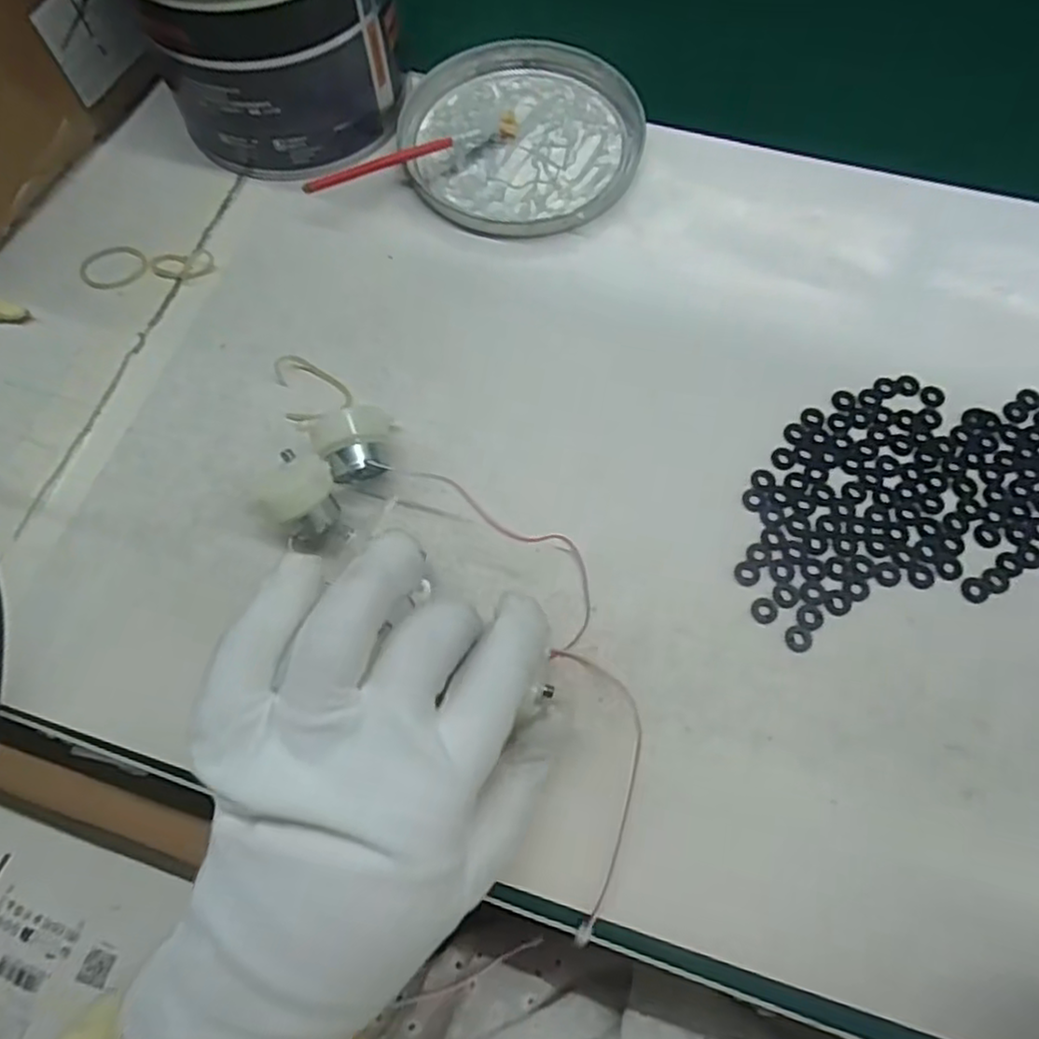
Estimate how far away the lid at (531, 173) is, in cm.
37.5
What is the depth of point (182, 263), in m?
0.345
